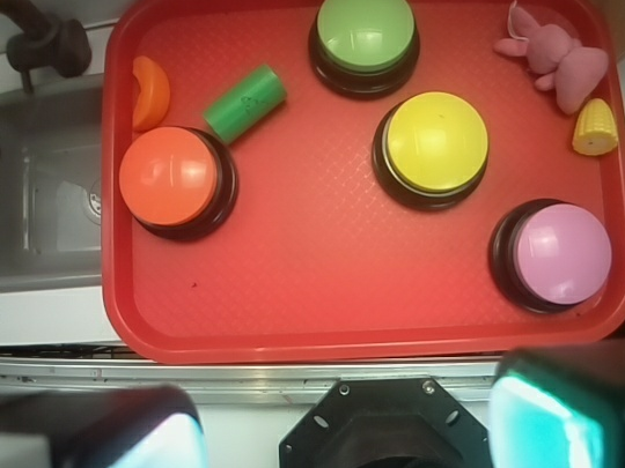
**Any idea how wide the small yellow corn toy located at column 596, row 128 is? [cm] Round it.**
About 3 centimetres across.

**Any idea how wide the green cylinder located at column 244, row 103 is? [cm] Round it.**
About 3 centimetres across.

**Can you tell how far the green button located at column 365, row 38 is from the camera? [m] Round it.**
Depth: 0.27 metres.

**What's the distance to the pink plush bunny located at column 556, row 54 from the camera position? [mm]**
Roughly 283 millimetres from the viewpoint.

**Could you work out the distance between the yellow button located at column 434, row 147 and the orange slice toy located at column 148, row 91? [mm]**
Roughly 224 millimetres.

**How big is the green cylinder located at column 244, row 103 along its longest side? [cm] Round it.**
I'd say 6 centimetres.

